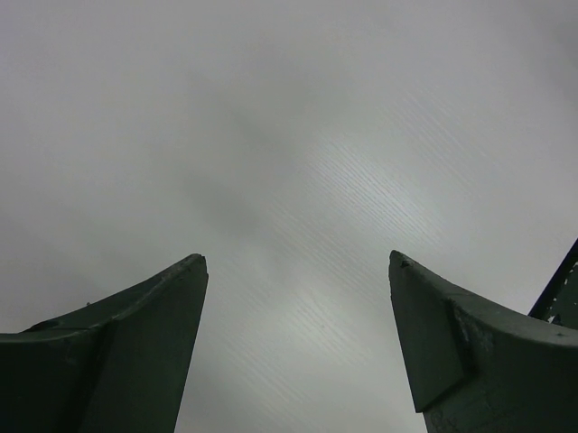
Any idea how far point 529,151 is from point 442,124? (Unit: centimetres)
10.4
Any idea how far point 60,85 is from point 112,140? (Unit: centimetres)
6.3
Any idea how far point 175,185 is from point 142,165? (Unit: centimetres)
3.2
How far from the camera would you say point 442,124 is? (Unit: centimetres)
34.8
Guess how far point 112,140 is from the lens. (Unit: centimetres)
29.3
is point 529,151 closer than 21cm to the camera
no
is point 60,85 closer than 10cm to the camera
no
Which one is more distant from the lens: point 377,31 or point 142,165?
point 377,31
